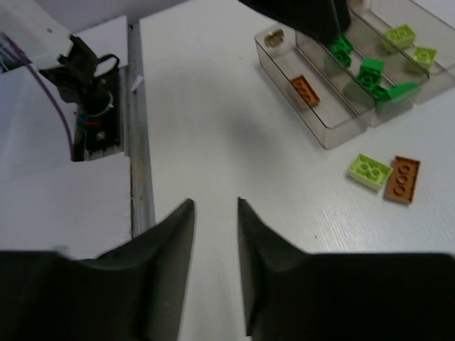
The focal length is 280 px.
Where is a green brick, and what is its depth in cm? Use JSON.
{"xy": [368, 172], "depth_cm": 38.1}
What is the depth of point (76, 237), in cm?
46.7
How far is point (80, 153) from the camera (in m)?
0.548
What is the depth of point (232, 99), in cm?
51.6
